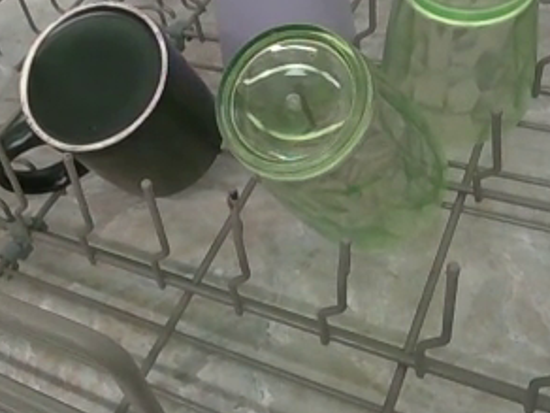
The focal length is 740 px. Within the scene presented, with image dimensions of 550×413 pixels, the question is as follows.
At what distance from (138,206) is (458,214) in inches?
7.55

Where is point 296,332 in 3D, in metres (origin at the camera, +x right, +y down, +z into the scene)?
(0.010, 0.064, 0.391)

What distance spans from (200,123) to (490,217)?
16.8cm

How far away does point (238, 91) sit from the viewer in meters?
0.282

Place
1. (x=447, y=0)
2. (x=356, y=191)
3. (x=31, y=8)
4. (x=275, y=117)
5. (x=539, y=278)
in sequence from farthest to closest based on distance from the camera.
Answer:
(x=31, y=8) > (x=539, y=278) > (x=447, y=0) > (x=356, y=191) > (x=275, y=117)

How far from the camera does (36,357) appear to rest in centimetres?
39.6

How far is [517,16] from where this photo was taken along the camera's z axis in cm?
34.2

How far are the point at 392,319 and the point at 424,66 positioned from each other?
128 millimetres

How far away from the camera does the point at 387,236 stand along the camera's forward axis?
14.07 inches

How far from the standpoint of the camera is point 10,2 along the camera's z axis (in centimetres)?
64.1

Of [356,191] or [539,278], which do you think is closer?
[356,191]

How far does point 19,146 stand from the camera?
36.8 cm

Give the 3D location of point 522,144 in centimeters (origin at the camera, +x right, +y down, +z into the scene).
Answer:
(14.5, -3.8, 45.0)

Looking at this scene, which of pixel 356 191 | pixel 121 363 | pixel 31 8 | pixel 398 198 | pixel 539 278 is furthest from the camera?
pixel 31 8

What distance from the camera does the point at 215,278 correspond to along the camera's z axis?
41.7 cm

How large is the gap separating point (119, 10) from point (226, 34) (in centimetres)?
7.9

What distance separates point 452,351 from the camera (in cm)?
37.5

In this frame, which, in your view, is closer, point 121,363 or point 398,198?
point 121,363

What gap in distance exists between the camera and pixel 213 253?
38.5 centimetres

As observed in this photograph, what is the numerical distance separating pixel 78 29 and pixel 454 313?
0.238 metres

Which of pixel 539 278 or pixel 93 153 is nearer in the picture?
pixel 93 153

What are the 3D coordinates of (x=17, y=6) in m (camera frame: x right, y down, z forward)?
(-0.232, -0.180, 0.634)

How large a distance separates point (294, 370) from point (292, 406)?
0.018 m
